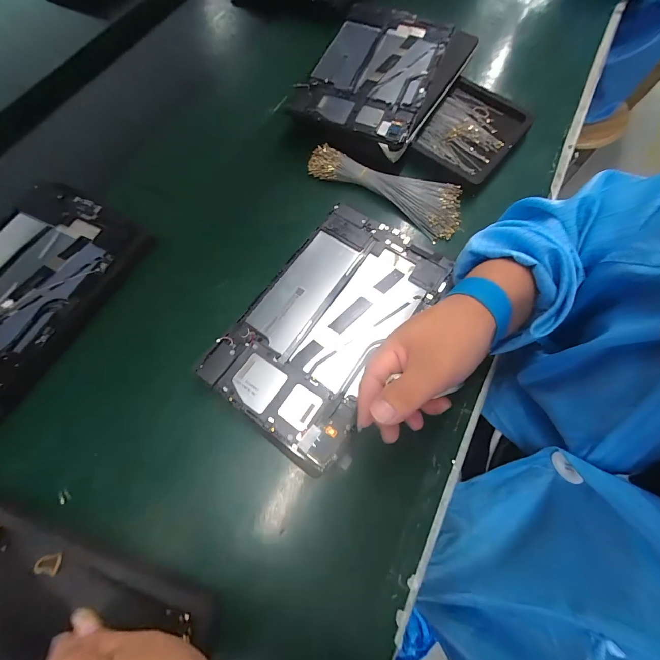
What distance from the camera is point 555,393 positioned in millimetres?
234

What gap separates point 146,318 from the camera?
35.8 cm

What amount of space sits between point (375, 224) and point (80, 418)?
1.161 feet

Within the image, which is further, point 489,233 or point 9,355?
point 9,355

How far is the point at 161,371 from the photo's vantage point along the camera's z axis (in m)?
0.347

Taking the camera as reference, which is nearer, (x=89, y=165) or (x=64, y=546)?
(x=64, y=546)

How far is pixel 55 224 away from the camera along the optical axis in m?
0.356

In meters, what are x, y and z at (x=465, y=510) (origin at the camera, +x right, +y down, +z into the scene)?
(0.118, 0.158, 0.275)

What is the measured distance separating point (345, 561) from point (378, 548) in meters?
0.030

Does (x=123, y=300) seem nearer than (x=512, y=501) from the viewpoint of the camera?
No

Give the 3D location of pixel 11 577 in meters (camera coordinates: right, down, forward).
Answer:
(-0.244, 0.189, 0.241)

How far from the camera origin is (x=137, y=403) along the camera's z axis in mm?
325

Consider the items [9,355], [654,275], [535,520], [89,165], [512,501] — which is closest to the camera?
[654,275]

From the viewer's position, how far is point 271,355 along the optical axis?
29.5 cm

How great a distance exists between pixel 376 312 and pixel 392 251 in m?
0.072

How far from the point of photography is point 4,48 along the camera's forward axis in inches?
29.22

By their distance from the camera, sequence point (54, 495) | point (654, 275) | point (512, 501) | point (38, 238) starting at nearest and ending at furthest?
point (654, 275) < point (512, 501) < point (54, 495) < point (38, 238)

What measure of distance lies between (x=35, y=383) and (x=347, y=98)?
45.9 centimetres

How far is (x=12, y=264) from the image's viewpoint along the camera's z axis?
13.41 inches

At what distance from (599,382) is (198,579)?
33.0cm

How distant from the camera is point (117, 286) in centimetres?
34.8

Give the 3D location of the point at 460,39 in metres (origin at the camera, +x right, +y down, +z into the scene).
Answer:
(0.177, -0.393, 0.426)

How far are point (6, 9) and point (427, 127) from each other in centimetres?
90.7
